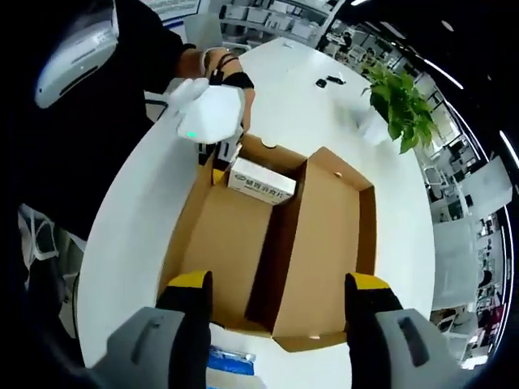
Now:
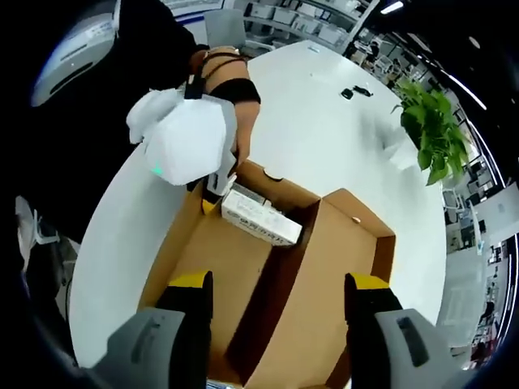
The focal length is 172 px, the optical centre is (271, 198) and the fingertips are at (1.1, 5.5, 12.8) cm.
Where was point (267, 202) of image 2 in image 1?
[265, 167]
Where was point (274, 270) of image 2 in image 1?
[278, 224]
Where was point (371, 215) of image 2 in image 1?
[350, 169]
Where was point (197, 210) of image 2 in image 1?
[208, 181]
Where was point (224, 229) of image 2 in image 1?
[230, 197]
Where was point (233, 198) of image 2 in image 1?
[239, 164]
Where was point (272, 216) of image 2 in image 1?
[271, 175]
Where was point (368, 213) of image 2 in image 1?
[347, 167]
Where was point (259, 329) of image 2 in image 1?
[273, 280]
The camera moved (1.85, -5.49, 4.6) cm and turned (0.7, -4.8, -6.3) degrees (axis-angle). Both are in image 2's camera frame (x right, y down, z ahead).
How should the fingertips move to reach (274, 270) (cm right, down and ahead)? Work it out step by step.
In image 1: (278, 224)
Lens distortion: too large to triangulate
Depth by eye ≈ 27.1 cm
Right of the camera ≈ 0.5 cm
Down from the camera ≈ 12.2 cm
From the fingertips = (right, down, depth) - fingertips = (0.5, 12.2, 27.1) - (1.1, 5.5, 12.8) = (-0.6, 6.7, 14.3) cm
Between the fingers? no
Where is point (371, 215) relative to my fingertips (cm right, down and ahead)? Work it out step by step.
In image 1: (350, 169)
Lens distortion: too large to triangulate
Depth by eye ≈ 28.5 cm
Right of the camera ≈ 18.8 cm
Down from the camera ≈ 3.2 cm
From the fingertips = (right, down, depth) - fingertips = (18.8, 3.2, 28.5) - (1.1, 5.5, 12.8) = (17.7, -2.3, 15.7) cm
Between the fingers? no
